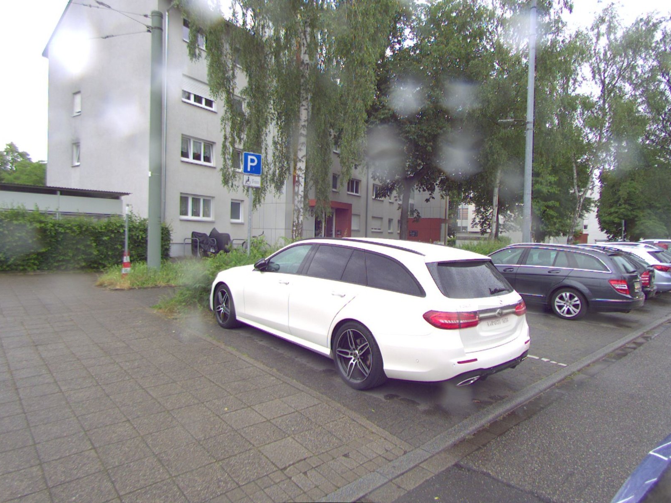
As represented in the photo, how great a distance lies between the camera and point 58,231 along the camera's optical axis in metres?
11.6

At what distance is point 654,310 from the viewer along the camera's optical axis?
9.71m

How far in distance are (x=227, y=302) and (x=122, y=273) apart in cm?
478

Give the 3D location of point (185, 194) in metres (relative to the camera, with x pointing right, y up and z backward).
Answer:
(-7.08, 2.61, -19.52)

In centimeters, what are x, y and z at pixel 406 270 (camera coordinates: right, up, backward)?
(69, -18, -408)

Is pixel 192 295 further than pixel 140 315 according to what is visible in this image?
Yes

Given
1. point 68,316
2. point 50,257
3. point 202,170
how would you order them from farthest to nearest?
point 202,170 > point 50,257 > point 68,316

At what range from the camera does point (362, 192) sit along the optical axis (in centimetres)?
3297

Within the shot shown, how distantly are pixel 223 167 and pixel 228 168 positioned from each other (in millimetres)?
157

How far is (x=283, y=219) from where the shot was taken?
21.8m

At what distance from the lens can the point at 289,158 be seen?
14.2m

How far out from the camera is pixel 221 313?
6.52 metres

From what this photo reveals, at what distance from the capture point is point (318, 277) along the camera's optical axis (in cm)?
486

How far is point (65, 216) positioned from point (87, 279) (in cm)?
271

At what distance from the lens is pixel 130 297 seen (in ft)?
26.6

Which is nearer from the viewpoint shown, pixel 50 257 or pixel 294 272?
pixel 294 272

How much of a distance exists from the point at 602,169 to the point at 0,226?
34.2 meters

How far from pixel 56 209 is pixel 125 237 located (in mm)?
2151

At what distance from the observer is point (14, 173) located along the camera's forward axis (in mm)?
53457

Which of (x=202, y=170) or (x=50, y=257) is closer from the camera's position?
(x=50, y=257)

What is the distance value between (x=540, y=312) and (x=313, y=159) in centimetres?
745

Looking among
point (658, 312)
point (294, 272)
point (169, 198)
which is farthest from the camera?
point (169, 198)

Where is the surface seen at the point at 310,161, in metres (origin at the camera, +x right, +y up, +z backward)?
(-0.77, 2.65, -12.67)
